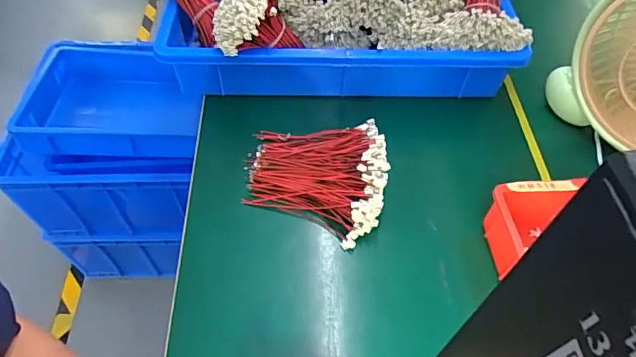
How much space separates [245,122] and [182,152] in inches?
14.87

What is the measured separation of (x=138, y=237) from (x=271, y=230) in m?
0.655

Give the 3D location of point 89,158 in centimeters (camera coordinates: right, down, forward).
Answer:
(-43.6, -3.7, 88.0)

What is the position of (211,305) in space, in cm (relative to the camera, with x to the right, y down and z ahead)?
(-10.0, 12.0, 43.4)

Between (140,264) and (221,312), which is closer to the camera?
(221,312)

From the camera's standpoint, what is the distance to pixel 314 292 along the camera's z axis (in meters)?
0.435

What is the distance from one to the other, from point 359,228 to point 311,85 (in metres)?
0.201

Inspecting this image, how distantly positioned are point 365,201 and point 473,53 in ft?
0.754

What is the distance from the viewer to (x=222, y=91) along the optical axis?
56.5cm

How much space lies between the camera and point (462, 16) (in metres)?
0.538

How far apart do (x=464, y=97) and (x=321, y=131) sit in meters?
0.207

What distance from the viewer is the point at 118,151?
0.876 m

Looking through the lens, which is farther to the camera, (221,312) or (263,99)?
(263,99)

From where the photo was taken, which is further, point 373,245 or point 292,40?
point 292,40

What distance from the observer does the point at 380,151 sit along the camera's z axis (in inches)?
19.37

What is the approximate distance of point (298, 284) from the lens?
43.9 centimetres

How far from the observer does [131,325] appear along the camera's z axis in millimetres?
1155

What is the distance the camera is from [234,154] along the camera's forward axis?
52.9cm

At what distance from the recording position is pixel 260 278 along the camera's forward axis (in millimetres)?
445

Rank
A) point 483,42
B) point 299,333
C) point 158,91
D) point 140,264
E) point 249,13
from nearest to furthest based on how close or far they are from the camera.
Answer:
1. point 299,333
2. point 249,13
3. point 483,42
4. point 158,91
5. point 140,264

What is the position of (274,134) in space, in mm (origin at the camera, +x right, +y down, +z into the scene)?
(-51, -52, 542)

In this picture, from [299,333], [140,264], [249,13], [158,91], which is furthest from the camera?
[140,264]

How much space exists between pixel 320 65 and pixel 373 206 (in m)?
0.181
